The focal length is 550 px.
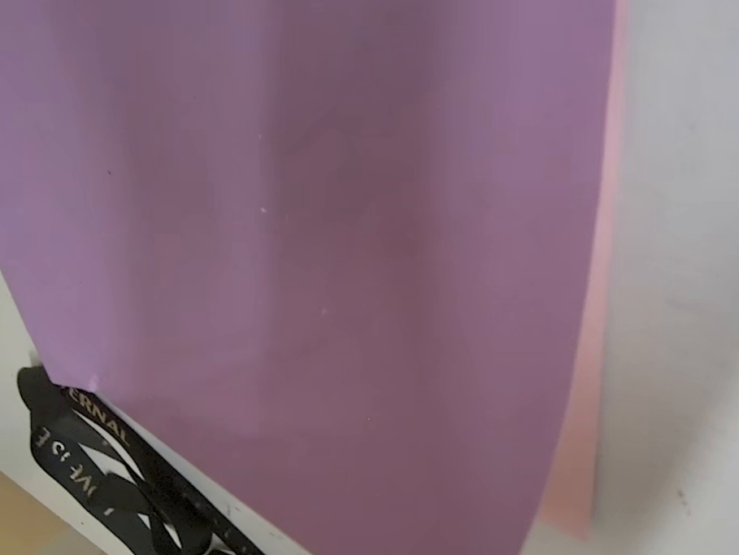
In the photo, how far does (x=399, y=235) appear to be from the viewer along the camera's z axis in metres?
0.147

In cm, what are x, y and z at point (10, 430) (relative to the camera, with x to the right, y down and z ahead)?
(-26.8, 10.8, 40.8)

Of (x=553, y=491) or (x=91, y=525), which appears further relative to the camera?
(x=91, y=525)

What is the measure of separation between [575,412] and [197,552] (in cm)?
24.1

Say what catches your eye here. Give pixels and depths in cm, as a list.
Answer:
- lilac paper [284, 138]: 15.4 cm

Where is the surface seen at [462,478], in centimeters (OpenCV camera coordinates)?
(3.1, 6.2, 17.2)

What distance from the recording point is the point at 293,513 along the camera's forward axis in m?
0.239

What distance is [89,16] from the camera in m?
0.175

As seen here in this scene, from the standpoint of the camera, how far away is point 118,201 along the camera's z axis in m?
0.209

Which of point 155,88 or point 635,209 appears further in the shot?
point 155,88

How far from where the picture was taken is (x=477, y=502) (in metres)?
0.172

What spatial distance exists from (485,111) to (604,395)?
71 mm

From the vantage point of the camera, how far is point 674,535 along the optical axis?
0.451 feet

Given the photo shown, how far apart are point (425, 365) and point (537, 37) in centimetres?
8.7

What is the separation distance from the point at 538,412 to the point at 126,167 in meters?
0.157

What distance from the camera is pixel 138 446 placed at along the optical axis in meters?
0.291

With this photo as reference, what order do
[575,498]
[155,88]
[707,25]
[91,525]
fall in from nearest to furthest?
[707,25], [575,498], [155,88], [91,525]

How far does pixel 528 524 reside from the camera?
0.540 ft
